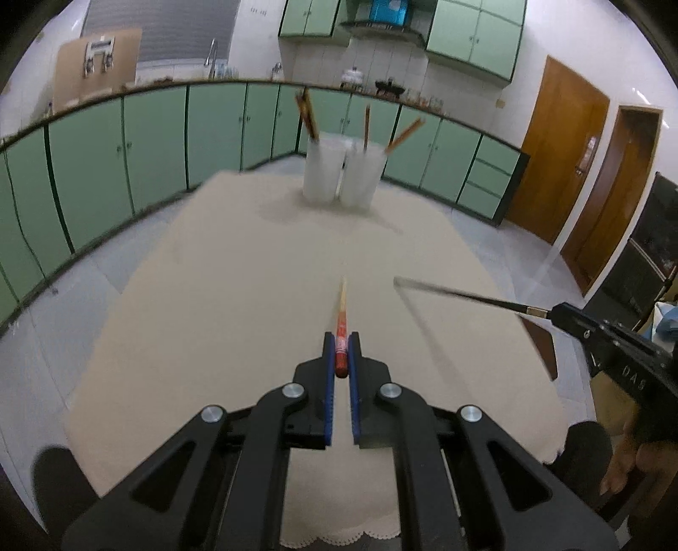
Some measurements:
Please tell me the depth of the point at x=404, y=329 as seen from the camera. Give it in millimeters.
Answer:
roughly 289 mm
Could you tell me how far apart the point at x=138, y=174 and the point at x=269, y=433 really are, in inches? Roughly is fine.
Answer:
roughly 62 in
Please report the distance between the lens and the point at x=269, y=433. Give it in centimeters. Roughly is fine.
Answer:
roughly 6 cm
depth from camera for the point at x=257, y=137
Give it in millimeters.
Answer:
roughly 1792 mm
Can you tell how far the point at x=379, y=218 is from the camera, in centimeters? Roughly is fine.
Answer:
roughly 49 cm
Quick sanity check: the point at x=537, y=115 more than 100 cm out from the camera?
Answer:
yes
